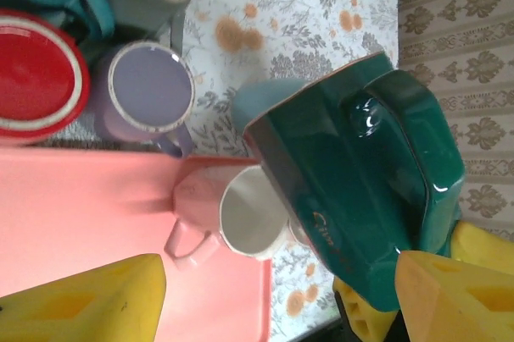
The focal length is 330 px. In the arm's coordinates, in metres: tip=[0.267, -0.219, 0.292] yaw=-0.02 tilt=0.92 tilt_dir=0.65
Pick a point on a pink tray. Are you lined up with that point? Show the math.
Pink tray: pixel (80, 211)
Going straight down, the gripper lands at: (55, 203)
Gap right in the picture ≈ 0.020 m
Gap up in the picture ≈ -0.009 m
Picture right, in the arm's axes = (cos(yaw), sin(yaw)) = (cos(-0.02), sin(-0.02)) = (1.000, -0.020)
Picture up, in the arm's axes = (-sin(yaw), cos(yaw)) = (0.020, 1.000)
Move = gap right * picture right + gap up * picture up = 0.020 * (1.000, -0.020) + (-0.009) * (0.020, 1.000) = (0.020, -0.009) m
Goal = tip + move = (0.267, -0.219) + (0.020, -0.009) = (0.287, -0.228) m
Length of the move = sqrt(0.020^2 + (-0.009)^2) = 0.022 m
Lined up (within 0.02 m)? 0.022 >= 0.02, so no
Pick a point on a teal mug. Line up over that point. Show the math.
Teal mug: pixel (359, 151)
Going straight down, the gripper lands at: (55, 203)
Gap right in the picture ≈ 0.053 m
Gap up in the picture ≈ 0.034 m
Picture right, in the arm's axes = (cos(yaw), sin(yaw)) = (cos(-0.02), sin(-0.02)) = (1.000, -0.020)
Picture up, in the arm's axes = (-sin(yaw), cos(yaw)) = (0.020, 1.000)
Move = gap right * picture right + gap up * picture up = 0.053 * (1.000, -0.020) + 0.034 * (0.020, 1.000) = (0.054, 0.033) m
Goal = tip + move = (0.267, -0.219) + (0.054, 0.033) = (0.321, -0.186) m
Length of the move = sqrt(0.054^2 + 0.033^2) = 0.063 m
Already lined up (within 0.02 m)? 0.063 >= 0.02, so no
